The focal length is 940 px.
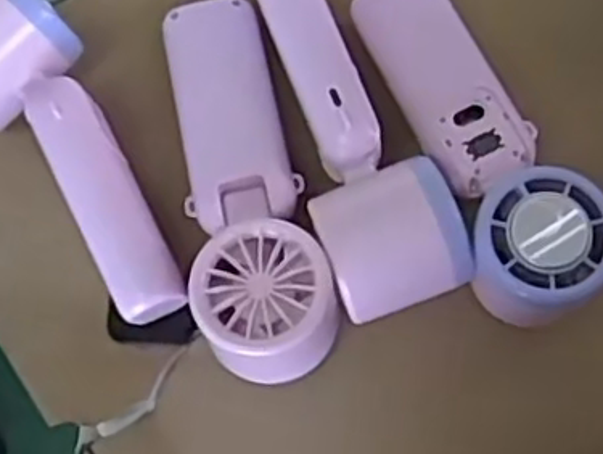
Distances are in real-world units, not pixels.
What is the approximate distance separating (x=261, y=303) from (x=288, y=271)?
16 millimetres

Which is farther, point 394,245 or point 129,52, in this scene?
point 129,52

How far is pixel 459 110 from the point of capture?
0.40 metres

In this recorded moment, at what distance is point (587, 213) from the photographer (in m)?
0.36

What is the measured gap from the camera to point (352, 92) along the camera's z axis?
1.274 feet

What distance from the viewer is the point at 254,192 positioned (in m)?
0.40

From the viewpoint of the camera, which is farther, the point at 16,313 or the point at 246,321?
the point at 16,313

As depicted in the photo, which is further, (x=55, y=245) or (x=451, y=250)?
(x=55, y=245)

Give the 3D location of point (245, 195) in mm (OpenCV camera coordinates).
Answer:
(-23, -13, 397)

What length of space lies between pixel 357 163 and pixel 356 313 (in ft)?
0.20

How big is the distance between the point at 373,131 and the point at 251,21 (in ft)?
0.26

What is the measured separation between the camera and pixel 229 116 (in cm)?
40.7

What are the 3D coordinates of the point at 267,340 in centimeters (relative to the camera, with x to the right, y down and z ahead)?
(-1.2, 4.2, 35.4)

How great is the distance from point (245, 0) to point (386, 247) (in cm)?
13.3

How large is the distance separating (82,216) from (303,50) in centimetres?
11.5

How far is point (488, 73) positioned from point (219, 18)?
4.79 inches

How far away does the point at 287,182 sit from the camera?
1.296 feet

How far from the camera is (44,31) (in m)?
0.40

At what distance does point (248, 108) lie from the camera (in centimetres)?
40.8

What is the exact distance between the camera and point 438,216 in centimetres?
37.2

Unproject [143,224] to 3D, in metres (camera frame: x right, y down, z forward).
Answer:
(-0.065, -0.001, 0.393)
